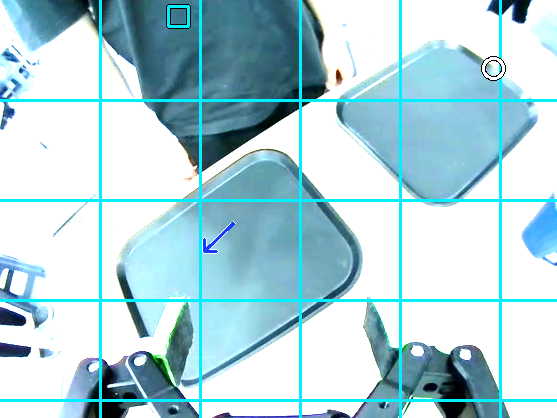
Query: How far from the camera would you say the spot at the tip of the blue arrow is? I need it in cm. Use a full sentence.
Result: From the viewpoint of this photo, the spot at the tip of the blue arrow is 46.5 centimetres away.
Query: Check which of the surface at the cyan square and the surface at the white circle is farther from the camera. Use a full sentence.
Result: Of the surface at the cyan square and the surface at the white circle, the camera is farther from the surface at the white circle.
